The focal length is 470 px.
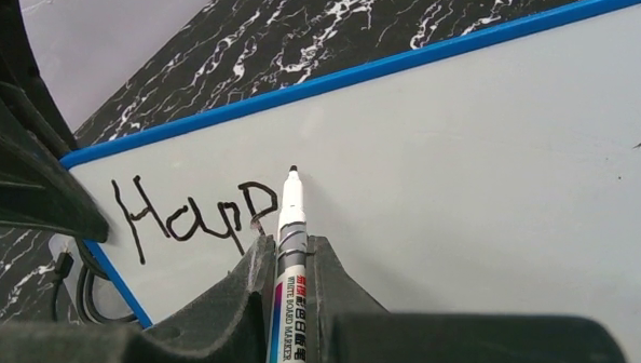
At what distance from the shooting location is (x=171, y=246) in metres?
0.23

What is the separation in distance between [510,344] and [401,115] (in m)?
0.16

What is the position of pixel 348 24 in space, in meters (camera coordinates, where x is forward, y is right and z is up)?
(0.591, 0.034, 0.197)

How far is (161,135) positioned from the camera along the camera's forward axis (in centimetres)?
20.4

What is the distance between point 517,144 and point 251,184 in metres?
0.11

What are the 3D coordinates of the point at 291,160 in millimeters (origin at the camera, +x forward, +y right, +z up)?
(203, -12, 9)

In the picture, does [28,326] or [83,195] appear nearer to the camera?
[28,326]

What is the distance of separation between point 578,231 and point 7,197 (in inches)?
10.29

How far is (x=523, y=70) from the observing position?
0.579 ft

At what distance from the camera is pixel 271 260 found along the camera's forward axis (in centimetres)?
12.0

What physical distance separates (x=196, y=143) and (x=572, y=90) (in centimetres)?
15.3

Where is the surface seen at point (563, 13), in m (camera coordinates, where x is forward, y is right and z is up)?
(0.167, 0.087, 0.060)

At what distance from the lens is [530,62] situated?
175 mm

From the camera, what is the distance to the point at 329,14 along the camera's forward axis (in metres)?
0.62

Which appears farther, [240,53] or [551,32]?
[240,53]

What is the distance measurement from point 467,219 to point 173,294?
0.509 feet

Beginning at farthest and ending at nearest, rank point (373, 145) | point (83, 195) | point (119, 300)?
point (119, 300) > point (83, 195) > point (373, 145)

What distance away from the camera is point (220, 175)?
210 mm

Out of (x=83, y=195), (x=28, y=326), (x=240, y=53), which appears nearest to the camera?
(x=28, y=326)

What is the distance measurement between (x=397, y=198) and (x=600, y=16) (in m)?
0.10

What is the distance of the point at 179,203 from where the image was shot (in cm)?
21.9

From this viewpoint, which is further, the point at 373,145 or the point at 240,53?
the point at 240,53

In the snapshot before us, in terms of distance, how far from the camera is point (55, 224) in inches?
8.69
